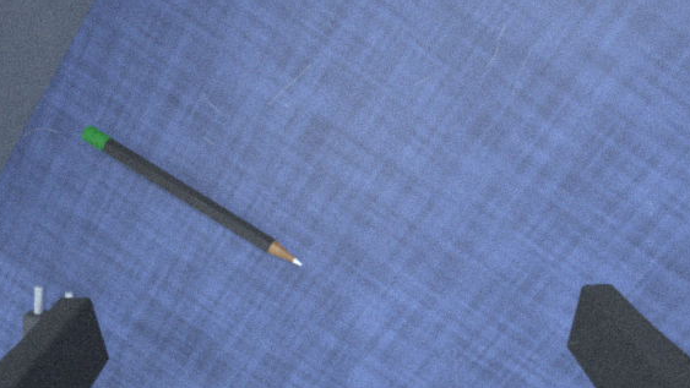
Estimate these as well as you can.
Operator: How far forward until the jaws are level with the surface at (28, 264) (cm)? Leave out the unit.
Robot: 16.8
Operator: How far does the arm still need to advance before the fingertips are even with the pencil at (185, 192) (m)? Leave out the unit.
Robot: 0.156
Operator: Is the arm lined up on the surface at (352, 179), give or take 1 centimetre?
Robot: No.
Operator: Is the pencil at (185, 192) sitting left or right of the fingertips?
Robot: left
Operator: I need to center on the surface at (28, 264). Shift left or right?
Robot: left
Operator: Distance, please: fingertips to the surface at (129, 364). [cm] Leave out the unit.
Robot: 23.7
